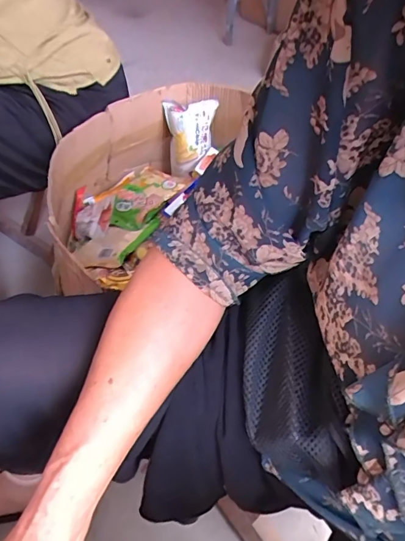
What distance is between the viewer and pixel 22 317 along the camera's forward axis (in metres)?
0.346

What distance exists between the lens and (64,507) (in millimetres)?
269

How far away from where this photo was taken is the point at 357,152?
0.254 metres

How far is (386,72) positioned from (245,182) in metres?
0.103

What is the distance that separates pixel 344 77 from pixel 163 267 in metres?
0.176

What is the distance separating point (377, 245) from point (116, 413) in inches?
8.09

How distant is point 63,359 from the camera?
342mm

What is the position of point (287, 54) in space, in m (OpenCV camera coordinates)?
(0.048, -0.121, 0.237)

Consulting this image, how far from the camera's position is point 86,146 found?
0.721 metres

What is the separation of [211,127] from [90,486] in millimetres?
718

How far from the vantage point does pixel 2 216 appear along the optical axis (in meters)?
1.088

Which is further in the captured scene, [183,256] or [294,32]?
[183,256]

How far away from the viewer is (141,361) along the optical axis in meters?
0.305

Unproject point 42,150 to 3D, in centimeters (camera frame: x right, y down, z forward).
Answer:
(-26.1, -19.5, 68.9)

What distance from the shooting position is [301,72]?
244 mm

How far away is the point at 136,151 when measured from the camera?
859 millimetres

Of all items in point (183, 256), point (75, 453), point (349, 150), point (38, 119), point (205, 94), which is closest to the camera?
point (349, 150)

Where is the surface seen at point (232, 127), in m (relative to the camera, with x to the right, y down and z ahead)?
(0.062, -0.291, 0.861)

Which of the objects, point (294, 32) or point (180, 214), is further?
point (180, 214)

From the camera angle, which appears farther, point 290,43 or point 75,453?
point 75,453

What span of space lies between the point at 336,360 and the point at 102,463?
174 mm

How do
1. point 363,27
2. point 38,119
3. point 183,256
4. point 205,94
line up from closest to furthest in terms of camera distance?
point 363,27
point 183,256
point 38,119
point 205,94

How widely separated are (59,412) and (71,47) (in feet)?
1.919
